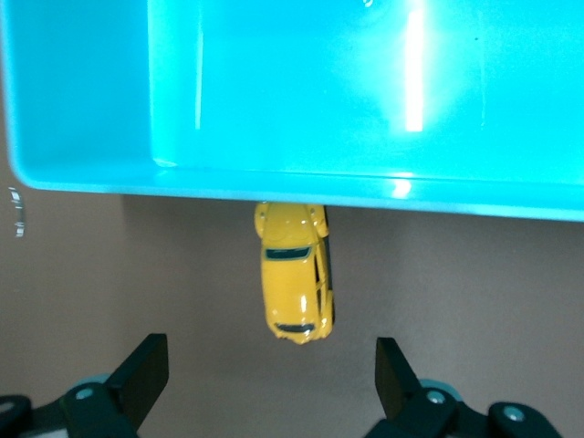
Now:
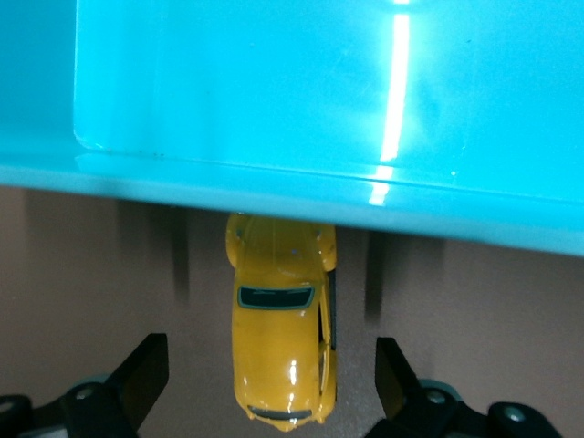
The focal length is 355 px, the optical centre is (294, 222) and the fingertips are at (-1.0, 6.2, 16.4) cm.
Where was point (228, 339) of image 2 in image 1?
[259, 283]
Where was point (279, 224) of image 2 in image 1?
[288, 208]
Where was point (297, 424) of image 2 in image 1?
[309, 338]
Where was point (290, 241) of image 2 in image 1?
[295, 217]
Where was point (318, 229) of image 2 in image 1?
[312, 208]
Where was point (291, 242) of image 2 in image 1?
[296, 218]
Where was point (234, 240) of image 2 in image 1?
[259, 219]
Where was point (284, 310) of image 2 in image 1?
[293, 260]
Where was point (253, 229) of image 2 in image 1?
[271, 211]
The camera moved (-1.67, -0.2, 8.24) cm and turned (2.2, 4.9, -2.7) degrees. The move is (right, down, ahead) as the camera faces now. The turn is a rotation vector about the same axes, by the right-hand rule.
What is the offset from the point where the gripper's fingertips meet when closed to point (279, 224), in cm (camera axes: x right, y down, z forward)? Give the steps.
Same point in image 1: (288, 208)
Lens distortion: small
With the camera's turn undone = (288, 208) rotated by (-2.2, -4.9, 2.7) degrees = (258, 221)
Shift in x = 258 - 279 = -21 px
Pixels from centre = 258 - 294 = -36 px
Depth = (focal length · move right - pixels from centre · move ahead) / shift = (355 · (-1.67) - (-36) · 8.24) / (-21) = (-592.85 - (-296.64)) / (-21) = -296.21 / (-21) = 14.1 cm
Right of the camera = (x - centre x) · depth / focal length = (279 - 294) · 14.1 / 355 = -0.6 cm
Down from the camera = (y - centre y) · depth / focal length = (224 - 222) · 14.1 / 355 = 0.1 cm
From the fingertips = (right, down, depth) - fingertips = (-0.6, 0.1, 14.1) - (-1.0, 6.2, 16.4) = (0.4, -6.1, -2.3) cm
Would the fingertips close on that exact spot? no
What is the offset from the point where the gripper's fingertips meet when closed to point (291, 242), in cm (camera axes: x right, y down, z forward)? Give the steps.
Same point in image 1: (296, 218)
Lens distortion: small
With the camera's turn undone = (296, 218) rotated by (-2.2, -4.9, 2.7) degrees = (265, 231)
Shift in x = 265 - 291 = -26 px
Pixels from centre = 265 - 294 = -29 px
Depth = (focal length · move right - pixels from centre · move ahead) / shift = (355 · (-1.67) - (-29) · 8.24) / (-26) = (-592.85 - (-238.96)) / (-26) = -353.89 / (-26) = 13.6 cm
Right of the camera = (x - centre x) · depth / focal length = (291 - 294) · 13.6 / 355 = -0.1 cm
Down from the camera = (y - centre y) · depth / focal length = (242 - 222) · 13.6 / 355 = 0.8 cm
From the fingertips = (right, down, depth) - fingertips = (-0.1, 0.8, 13.6) - (-1.0, 6.2, 16.4) = (0.9, -5.4, -2.8) cm
Would the fingertips close on that exact spot? no
